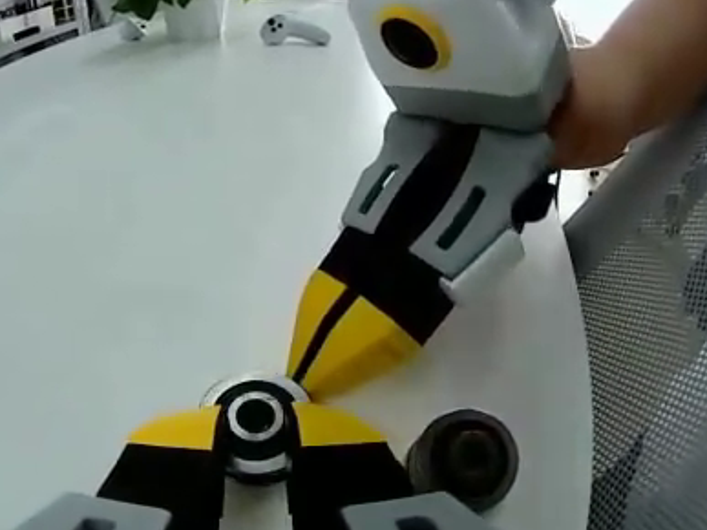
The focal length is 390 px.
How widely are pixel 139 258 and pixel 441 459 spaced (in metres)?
0.18

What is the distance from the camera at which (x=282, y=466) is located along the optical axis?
117 millimetres

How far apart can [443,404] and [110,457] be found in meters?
0.14

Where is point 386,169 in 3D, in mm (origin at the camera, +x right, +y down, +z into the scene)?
(15, -40, 161)

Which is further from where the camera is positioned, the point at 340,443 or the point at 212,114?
the point at 212,114

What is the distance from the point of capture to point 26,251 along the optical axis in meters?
0.18

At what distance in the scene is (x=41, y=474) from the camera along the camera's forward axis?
10.0 cm

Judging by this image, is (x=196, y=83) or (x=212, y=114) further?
(x=196, y=83)

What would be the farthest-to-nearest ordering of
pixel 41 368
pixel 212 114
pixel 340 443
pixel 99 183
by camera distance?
pixel 212 114, pixel 99 183, pixel 41 368, pixel 340 443

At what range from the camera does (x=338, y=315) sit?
0.15 meters

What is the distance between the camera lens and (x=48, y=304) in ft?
0.52

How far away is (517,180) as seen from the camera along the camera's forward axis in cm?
12.3

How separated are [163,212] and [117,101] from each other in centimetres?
27.2

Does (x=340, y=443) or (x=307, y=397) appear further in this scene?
(x=307, y=397)

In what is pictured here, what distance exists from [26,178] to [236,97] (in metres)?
0.24

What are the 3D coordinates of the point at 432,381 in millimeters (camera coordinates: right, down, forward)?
(37, 52, 168)

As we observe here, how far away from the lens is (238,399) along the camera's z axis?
12.7cm

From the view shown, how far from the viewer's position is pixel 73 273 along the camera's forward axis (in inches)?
7.04

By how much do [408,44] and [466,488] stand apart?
0.490ft

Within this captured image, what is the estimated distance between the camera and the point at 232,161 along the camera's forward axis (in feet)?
0.93

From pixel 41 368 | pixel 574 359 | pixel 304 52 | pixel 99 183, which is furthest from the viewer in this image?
pixel 304 52

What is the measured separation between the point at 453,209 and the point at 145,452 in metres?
0.12

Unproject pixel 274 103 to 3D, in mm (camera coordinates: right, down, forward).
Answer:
(-79, -172, 381)
